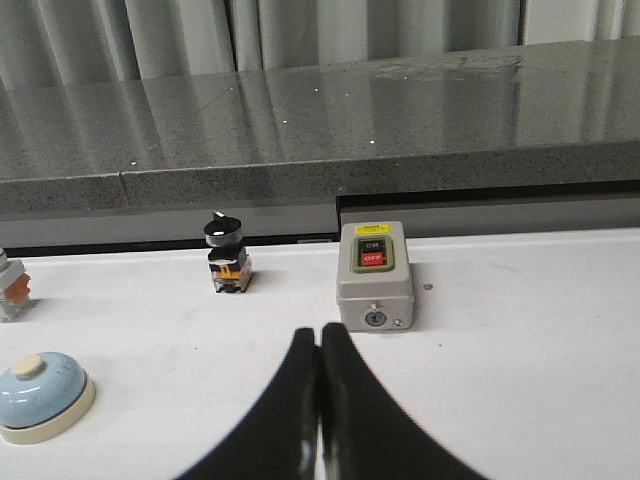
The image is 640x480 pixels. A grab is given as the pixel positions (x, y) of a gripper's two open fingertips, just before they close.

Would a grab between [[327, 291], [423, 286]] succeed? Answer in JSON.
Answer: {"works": true}

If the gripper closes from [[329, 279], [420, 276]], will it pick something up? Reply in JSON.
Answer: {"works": true}

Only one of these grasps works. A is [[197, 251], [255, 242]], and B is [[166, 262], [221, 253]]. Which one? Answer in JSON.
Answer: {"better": "A", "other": "finger_hits_object"}

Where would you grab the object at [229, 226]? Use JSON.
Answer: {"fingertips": [[197, 253], [256, 240]]}

